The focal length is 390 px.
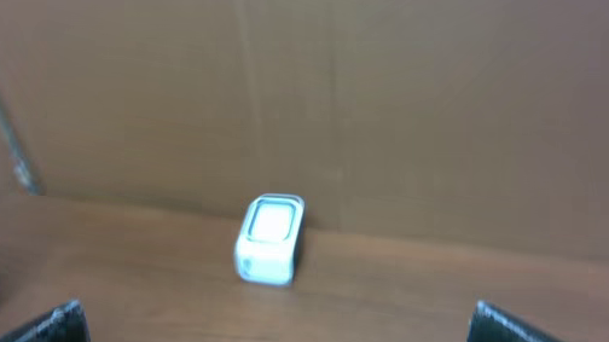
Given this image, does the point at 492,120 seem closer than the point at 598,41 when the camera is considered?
No

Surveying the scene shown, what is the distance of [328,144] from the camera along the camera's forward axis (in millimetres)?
664

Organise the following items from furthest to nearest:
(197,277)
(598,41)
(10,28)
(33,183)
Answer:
(33,183), (10,28), (197,277), (598,41)

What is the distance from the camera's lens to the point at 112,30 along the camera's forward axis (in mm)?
691

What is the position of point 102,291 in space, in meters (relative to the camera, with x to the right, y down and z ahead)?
(-0.335, 0.200, 0.619)

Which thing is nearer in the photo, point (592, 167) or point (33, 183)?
point (592, 167)

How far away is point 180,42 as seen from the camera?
26.00 inches

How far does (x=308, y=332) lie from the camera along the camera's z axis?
52.5 centimetres

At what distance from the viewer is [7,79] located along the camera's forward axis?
83.0 cm

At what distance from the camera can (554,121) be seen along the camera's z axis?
1.804 feet

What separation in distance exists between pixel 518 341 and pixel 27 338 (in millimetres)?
94

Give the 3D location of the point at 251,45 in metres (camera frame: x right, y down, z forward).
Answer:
(-0.085, -0.201, 0.625)

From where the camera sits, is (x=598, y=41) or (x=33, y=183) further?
(x=33, y=183)

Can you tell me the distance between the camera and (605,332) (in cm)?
50.1

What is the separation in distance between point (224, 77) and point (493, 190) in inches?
18.39

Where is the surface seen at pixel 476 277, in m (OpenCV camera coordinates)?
(0.255, 0.158, 0.597)

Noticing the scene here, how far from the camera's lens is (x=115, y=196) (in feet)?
2.92

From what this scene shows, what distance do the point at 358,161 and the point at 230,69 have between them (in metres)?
0.26

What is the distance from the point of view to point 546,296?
1.826 feet

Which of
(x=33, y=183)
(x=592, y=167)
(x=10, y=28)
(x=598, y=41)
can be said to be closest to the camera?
(x=598, y=41)

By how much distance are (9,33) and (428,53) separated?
0.82 m

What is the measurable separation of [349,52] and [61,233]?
2.251 feet

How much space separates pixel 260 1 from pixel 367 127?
252 mm
